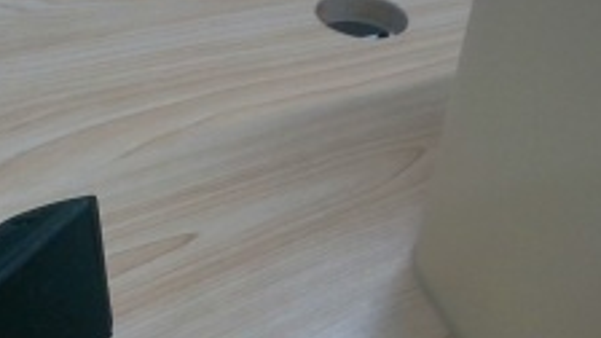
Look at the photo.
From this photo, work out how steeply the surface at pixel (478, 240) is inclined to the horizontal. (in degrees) about 86 deg
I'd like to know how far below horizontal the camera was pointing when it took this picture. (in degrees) about 42 deg
